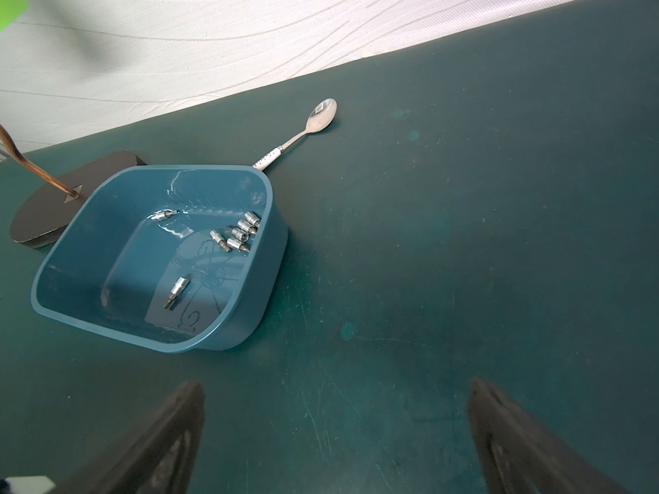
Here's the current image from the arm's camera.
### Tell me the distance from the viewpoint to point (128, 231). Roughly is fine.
351 millimetres.

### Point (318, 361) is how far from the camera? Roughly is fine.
240 millimetres from the camera.

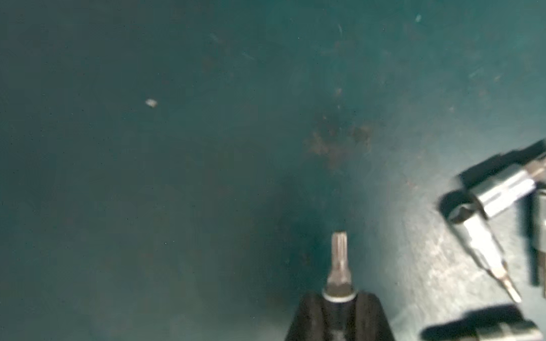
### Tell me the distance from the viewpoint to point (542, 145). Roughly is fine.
98 millimetres.

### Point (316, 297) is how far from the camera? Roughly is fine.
96 millimetres from the camera.

